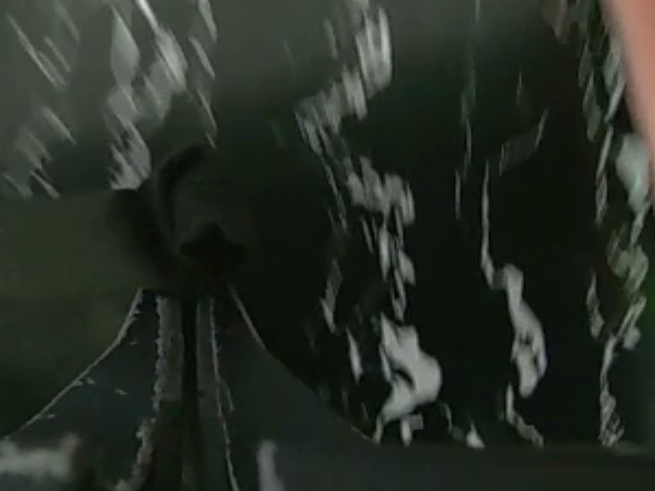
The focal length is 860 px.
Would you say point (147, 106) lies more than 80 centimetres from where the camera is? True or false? false
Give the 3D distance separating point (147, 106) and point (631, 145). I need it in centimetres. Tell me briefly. Around 23.2 centimetres, point to point.
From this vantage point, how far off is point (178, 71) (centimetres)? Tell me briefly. I'd estimate 43.8 centimetres.
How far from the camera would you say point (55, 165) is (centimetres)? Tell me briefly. Close to 45.3 centimetres.
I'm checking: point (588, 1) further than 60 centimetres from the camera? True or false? false
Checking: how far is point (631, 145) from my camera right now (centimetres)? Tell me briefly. It's roughly 38.9 centimetres from the lens.
